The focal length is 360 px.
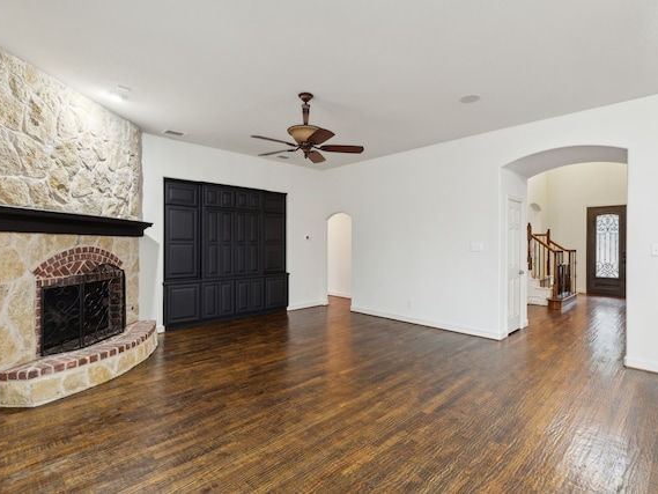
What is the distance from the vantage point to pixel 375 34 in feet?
8.95

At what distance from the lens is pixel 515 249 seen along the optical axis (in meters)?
5.36

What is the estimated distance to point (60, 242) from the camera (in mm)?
3694

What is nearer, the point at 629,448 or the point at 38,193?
the point at 629,448

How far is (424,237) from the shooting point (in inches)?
230

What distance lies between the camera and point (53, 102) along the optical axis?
12.0ft

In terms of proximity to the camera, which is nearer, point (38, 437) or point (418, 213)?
point (38, 437)

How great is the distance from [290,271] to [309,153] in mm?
3418

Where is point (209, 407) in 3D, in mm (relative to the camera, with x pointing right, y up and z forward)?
(-965, -1309, 3003)

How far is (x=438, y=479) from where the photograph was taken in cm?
207

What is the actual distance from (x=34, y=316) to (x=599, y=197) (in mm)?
11208

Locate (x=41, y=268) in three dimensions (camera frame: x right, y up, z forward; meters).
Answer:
(-2.67, -0.20, 3.48)

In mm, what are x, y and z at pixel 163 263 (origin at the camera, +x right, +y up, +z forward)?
(-2506, -245, 5630)

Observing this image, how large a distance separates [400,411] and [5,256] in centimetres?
355

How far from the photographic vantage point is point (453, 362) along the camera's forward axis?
4020mm

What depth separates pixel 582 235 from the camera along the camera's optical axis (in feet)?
30.5

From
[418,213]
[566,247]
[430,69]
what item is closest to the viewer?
[430,69]

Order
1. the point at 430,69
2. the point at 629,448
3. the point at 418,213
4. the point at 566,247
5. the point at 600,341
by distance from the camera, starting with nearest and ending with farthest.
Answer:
the point at 629,448, the point at 430,69, the point at 600,341, the point at 418,213, the point at 566,247

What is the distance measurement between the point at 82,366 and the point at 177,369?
0.84m

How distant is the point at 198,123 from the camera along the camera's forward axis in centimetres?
488

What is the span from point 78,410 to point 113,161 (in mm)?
2937

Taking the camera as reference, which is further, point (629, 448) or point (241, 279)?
point (241, 279)

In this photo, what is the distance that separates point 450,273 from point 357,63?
3.47m
